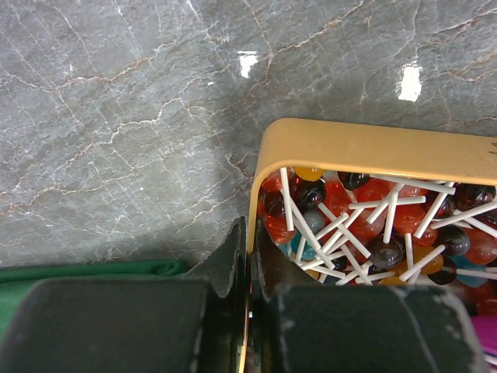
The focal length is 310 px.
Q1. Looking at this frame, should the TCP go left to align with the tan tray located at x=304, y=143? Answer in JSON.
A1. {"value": false}

